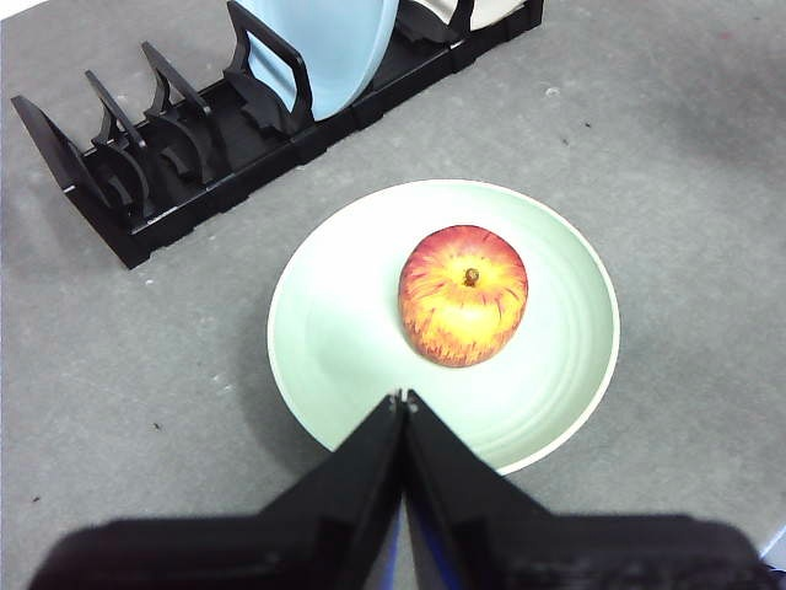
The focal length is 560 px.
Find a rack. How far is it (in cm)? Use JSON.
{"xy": [154, 177], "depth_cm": 41.1}
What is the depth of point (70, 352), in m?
0.361
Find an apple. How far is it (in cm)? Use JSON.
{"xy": [462, 283], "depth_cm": 30.6}
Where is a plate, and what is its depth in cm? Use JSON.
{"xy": [339, 350], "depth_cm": 33.8}
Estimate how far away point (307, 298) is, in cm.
35.0
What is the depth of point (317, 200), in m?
0.413
